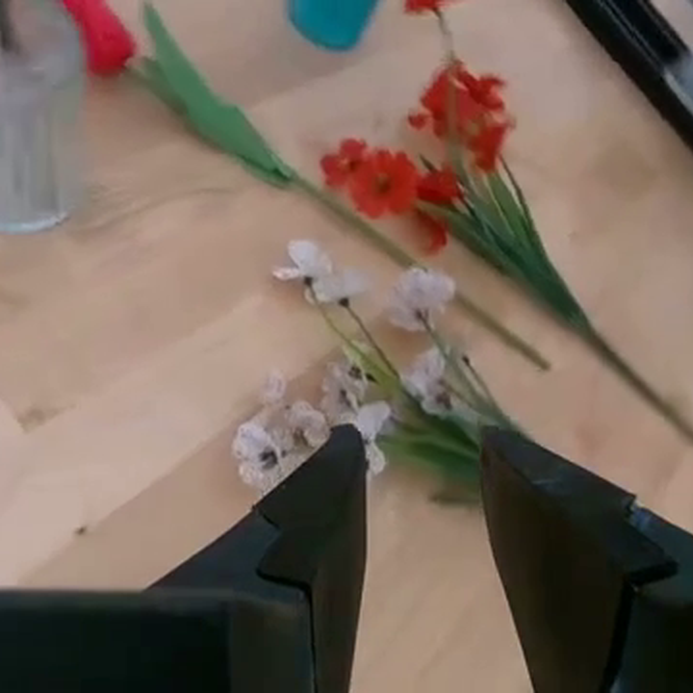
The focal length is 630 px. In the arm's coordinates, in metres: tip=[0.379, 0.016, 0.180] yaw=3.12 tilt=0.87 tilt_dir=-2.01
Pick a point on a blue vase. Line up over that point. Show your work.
Blue vase: at (332, 27)
Spot straight below the gripper: (197, 562)
Offset right in the picture ~ 0.042 m
Offset up in the picture ~ 0.315 m
Picture right, in the arm's axes = (cos(yaw), sin(yaw)) = (cos(3.12), sin(3.12)) = (-1.000, 0.022)
Picture up, in the arm's axes = (-sin(yaw), cos(yaw)) = (-0.022, -1.000)
Move = offset right * picture right + offset up * picture up = 0.042 * (-1.000, 0.022) + 0.315 * (-0.022, -1.000) = (-0.049, -0.314) m
Target = tip + move = (0.379, 0.016) + (-0.049, -0.314) = (0.330, -0.298) m
Length of the move = sqrt((-0.049)**2 + (-0.314)**2) = 0.318 m
Lined up already (within 0.02 m)? 0.318 >= 0.02, so no
